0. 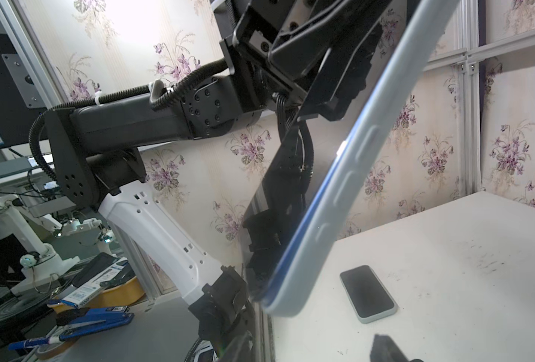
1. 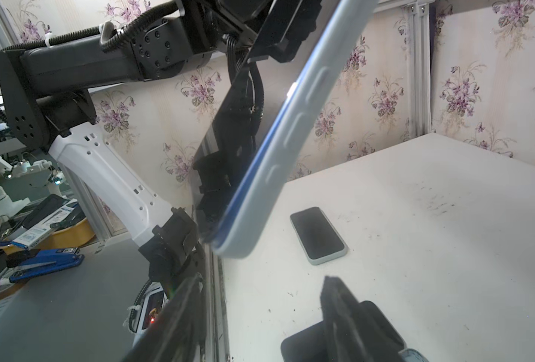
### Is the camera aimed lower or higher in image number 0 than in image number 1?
higher

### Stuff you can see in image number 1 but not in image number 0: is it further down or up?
down

